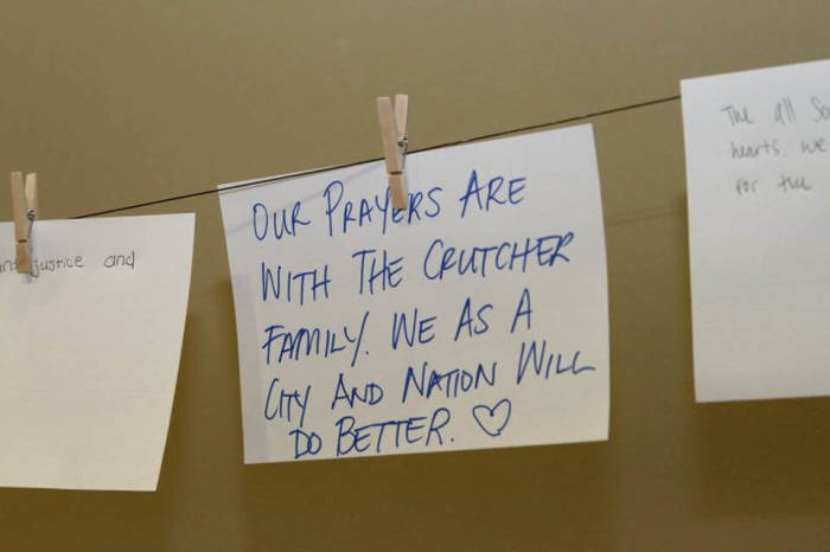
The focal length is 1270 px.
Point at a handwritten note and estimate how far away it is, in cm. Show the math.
Position in the image: (423, 305)
Opposite edges: (238, 347), (601, 262)
Span in the image = √((601 - 238)² + (347 - 262)²) = 373 px
Actual span ≈ 14.5 cm
Distance = focal length · actual span / span in the image = 1270 · 14.5 / 373 = 49.4 cm
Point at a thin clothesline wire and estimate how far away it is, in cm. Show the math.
Position in the image: (362, 161)
Opposite edges: (87, 213), (675, 100)
Span in the image = √((675 - 87)² + (213 - 100)²) = 599 px
Actual span ≈ 24.0 cm
Distance = focal length · actual span / span in the image = 1270 · 24.0 / 599 = 50.9 cm
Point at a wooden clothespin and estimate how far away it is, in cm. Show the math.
Position in the image: (395, 145)
Opposite edges: (388, 96), (398, 207)
Span in the image = √((398 - 388)² + (207 - 96)²) = 111 px
Actual span ≈ 4.4 cm
Distance = focal length · actual span / span in the image = 1270 · 4.4 / 111 = 50.3 cm
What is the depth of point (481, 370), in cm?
48.8
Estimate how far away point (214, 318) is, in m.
0.56
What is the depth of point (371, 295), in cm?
50.4
